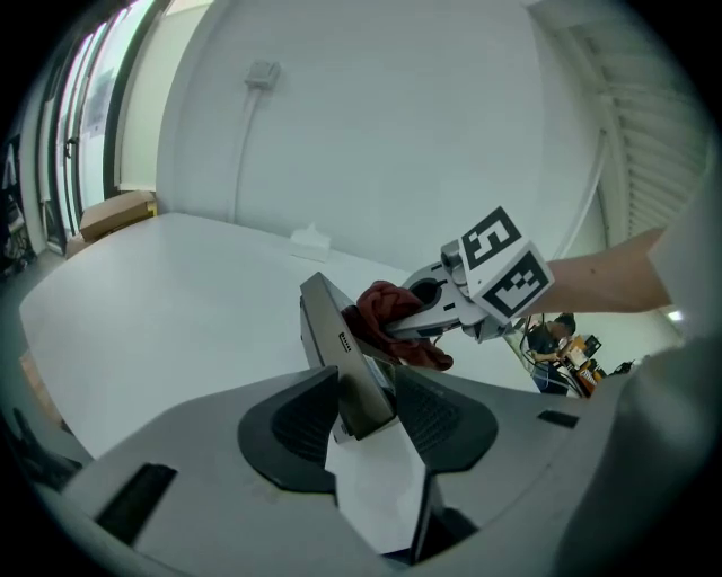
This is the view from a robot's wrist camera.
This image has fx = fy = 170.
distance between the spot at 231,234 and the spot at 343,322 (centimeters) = 49.0
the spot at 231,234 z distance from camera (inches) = 15.9
